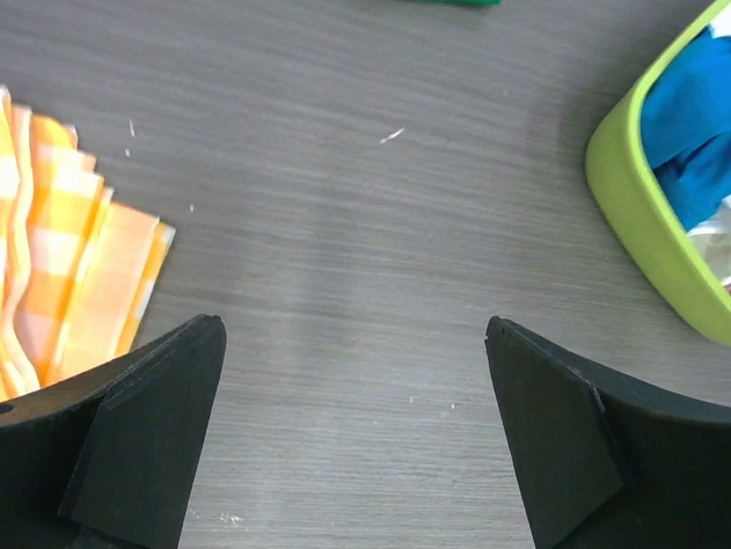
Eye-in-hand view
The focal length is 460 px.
Straight-line distance, the orange-yellow checked cloth at (74, 262) to the spot at pixel (184, 44): 170 millimetres.
The basket at (642, 216) and the spot at pixel (604, 465) differ in depth, and the closer of them is the spot at pixel (604, 465).
Measured in 3D, the distance from the basket at (642, 216) to the spot at pixel (604, 465) is 316 millimetres.
distance from the spot at pixel (206, 151) to the spot at pixel (315, 393) is roughly 187 millimetres
The estimated distance from the spot at pixel (31, 373) to the spot at pixel (530, 45) is 444 millimetres.
